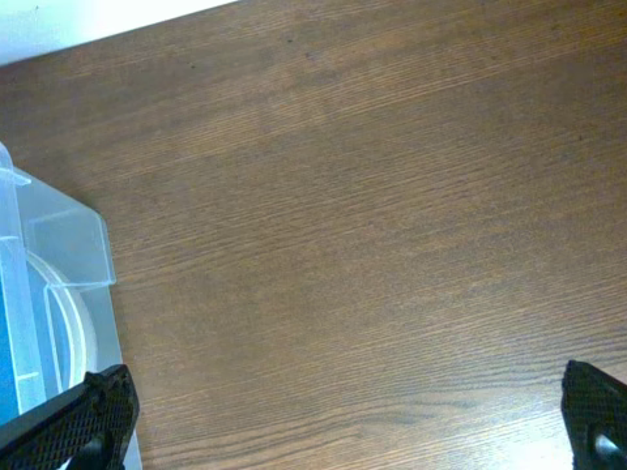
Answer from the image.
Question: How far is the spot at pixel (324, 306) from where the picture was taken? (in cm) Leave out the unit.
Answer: 36.5

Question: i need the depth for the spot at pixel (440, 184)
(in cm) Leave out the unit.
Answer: 37.1

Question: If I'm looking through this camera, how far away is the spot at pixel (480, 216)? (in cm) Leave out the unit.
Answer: 36.3

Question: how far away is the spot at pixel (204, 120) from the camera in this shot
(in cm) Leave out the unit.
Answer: 40.3

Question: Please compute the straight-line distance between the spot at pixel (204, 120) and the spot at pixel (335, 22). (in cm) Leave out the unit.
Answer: 15.7

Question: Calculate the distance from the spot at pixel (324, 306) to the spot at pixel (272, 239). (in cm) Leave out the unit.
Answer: 7.5

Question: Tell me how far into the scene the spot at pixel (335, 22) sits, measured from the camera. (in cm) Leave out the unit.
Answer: 40.6

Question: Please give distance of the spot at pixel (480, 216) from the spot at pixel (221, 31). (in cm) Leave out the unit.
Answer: 30.2

